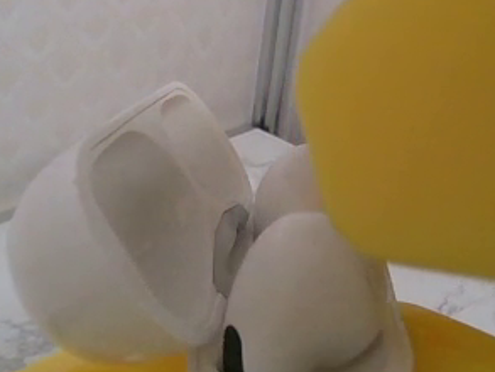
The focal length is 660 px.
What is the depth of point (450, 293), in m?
0.607
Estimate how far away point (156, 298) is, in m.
0.060
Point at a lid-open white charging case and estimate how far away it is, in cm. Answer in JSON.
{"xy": [139, 229], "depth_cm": 6.7}
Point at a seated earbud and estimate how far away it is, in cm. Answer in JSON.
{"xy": [304, 313], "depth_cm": 6.2}
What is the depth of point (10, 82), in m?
0.596
